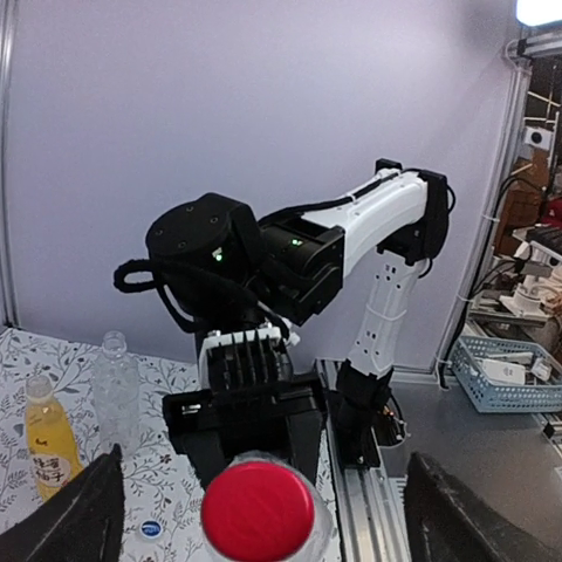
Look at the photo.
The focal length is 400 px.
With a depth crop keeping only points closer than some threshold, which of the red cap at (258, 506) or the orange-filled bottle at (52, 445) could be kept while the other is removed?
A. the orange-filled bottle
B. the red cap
B. the red cap
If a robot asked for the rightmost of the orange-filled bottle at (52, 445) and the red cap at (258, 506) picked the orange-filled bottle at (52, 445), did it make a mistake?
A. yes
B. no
A. yes
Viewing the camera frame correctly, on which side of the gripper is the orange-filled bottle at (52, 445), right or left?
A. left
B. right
A. left
